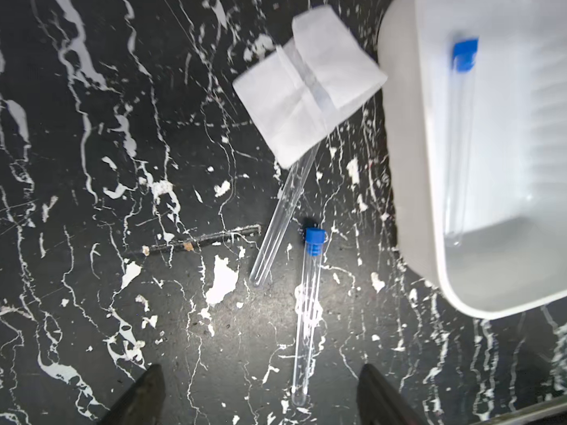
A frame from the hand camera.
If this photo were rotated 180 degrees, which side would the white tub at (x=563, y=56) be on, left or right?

left

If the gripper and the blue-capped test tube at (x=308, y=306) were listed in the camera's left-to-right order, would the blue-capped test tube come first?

no

